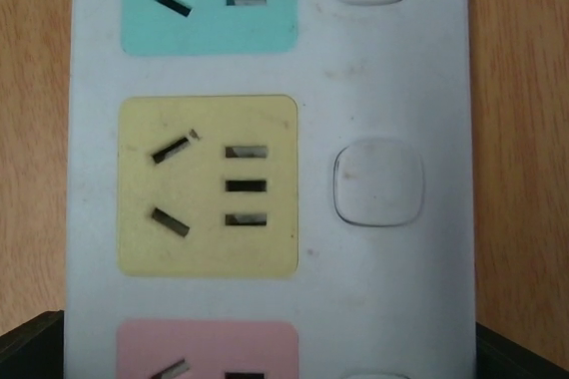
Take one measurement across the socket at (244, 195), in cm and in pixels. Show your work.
Physical size ≈ 7.7 cm
Endpoints: (68, 195), (472, 195)
Size in the image = 472 − 68 = 404 px
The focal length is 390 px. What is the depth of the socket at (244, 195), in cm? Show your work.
Distance from the camera = focal length × physical size ÷ size in the image = 390 × 7.7 ÷ 404 = 7.4 cm
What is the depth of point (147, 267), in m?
0.07
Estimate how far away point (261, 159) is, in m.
0.07
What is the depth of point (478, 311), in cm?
9.7
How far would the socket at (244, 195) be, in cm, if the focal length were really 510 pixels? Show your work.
Distance from the camera = focal length × physical size ÷ size in the image = 510 × 7.7 ÷ 404 = 9.7 cm
